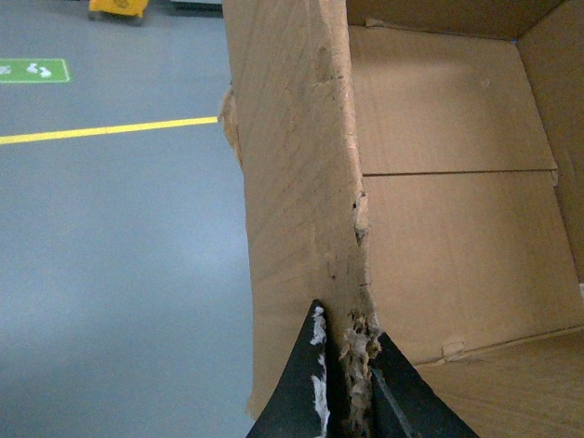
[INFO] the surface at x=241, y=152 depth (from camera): 9 in
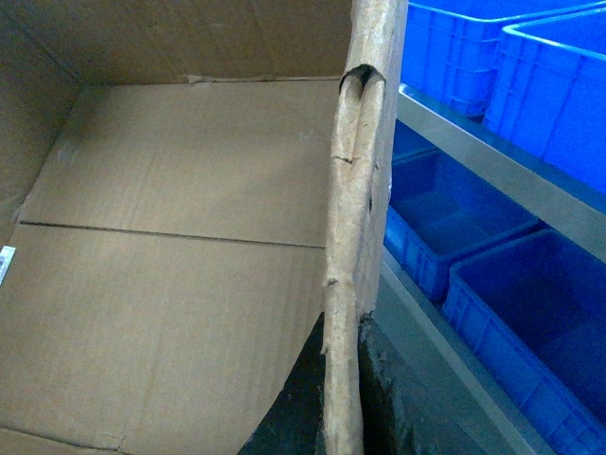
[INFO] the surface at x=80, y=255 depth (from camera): 12 in
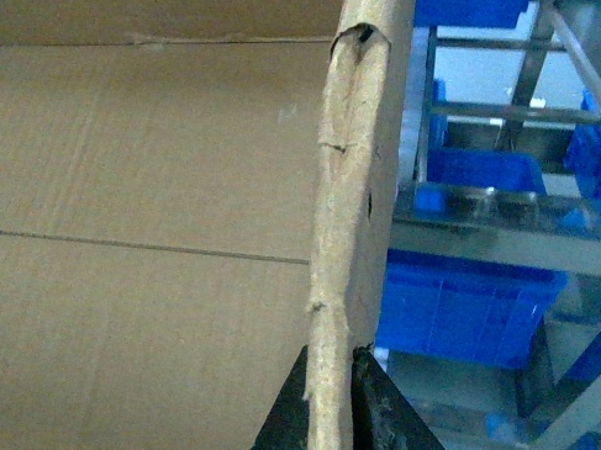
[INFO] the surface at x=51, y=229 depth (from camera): 12 in
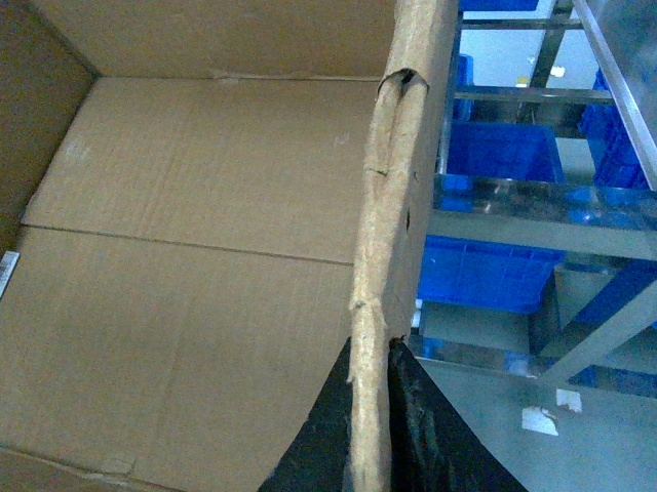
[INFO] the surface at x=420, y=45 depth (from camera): 4 in
